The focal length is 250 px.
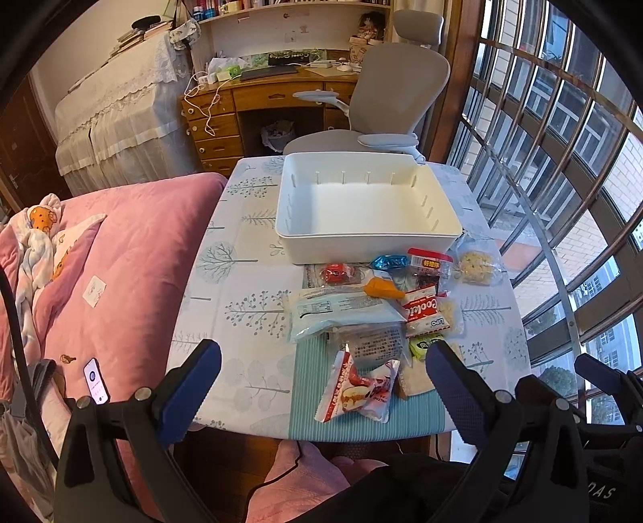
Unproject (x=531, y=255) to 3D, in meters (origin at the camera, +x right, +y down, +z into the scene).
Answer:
(1.646, -0.131, 1.413)

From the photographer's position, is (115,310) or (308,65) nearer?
(115,310)

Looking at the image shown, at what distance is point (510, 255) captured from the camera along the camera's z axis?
147.5 cm

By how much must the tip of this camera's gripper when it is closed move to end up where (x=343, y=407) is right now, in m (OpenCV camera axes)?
(0.028, 0.127, 0.134)

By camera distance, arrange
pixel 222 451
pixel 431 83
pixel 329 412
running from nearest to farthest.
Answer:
1. pixel 329 412
2. pixel 431 83
3. pixel 222 451

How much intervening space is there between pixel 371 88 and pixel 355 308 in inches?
39.87

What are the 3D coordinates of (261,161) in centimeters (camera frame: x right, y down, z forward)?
(-16.6, -31.0, 63.4)

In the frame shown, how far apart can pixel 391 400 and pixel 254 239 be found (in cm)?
38.0

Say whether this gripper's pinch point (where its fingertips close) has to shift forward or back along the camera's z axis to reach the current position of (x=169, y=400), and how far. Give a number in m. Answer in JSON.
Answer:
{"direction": "back", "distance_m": 0.065}

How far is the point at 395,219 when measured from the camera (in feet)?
1.647

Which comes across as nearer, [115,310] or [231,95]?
[115,310]

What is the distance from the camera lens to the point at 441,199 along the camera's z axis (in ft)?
1.419

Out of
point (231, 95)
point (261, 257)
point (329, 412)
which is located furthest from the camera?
point (231, 95)

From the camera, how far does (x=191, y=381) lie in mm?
81

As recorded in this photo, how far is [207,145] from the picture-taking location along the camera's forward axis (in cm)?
128.2

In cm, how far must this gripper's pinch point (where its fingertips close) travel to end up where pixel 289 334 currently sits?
25.7

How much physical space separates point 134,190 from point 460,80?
1427mm

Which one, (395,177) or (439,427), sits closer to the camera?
(439,427)

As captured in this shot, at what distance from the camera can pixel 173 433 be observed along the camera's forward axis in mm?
62

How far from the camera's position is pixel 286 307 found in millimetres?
401

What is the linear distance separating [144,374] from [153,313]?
16.7 centimetres

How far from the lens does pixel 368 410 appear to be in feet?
0.925

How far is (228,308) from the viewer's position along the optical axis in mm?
400

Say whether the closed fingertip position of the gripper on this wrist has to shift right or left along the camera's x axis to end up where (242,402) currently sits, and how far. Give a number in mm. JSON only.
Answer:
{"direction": "left", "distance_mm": 113}

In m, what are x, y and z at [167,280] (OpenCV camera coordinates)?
(-0.437, 0.023, 0.614)

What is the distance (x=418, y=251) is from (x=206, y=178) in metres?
0.779

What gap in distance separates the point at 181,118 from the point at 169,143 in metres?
0.175
